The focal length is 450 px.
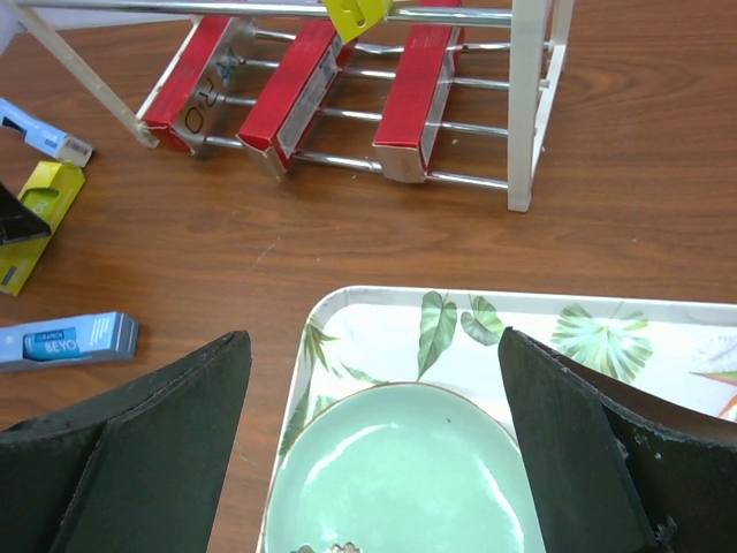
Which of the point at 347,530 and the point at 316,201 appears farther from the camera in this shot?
the point at 316,201

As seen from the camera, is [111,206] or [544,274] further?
[111,206]

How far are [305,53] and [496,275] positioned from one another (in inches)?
11.28

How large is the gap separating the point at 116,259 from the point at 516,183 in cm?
42.4

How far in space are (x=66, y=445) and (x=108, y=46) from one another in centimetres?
79.3

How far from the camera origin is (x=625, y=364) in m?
0.338

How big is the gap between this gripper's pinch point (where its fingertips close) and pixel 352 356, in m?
0.243

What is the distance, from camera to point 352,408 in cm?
34.8

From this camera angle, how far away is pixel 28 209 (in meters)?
0.475

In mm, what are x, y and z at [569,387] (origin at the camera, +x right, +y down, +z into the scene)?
(40, 22, 94)

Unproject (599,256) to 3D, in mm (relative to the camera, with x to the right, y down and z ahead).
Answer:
(187, -23, 380)

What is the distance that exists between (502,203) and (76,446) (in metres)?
0.402

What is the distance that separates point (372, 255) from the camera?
42.8 cm

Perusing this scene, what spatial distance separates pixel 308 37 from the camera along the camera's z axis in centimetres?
45.5

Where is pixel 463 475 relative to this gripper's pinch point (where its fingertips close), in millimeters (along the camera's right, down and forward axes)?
(63, 120, 175)

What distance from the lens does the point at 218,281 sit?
1.491ft

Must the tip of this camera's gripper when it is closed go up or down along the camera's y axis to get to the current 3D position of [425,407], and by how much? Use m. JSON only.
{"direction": "down", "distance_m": 0.075}

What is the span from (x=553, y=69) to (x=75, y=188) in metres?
0.555

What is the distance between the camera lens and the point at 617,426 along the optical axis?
75 mm

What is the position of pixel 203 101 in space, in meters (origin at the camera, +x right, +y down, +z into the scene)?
(-0.189, -0.196, 0.487)

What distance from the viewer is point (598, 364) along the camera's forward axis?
0.342 metres

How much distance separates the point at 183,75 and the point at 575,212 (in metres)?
0.417

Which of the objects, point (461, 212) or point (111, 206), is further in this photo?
point (111, 206)

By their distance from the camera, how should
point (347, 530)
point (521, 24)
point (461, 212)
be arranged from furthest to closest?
point (461, 212), point (347, 530), point (521, 24)

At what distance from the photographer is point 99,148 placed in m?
0.578

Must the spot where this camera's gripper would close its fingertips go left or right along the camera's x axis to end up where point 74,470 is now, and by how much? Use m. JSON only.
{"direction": "left", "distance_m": 0.042}

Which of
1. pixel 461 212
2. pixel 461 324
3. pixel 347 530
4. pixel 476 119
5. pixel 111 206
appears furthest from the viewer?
pixel 111 206
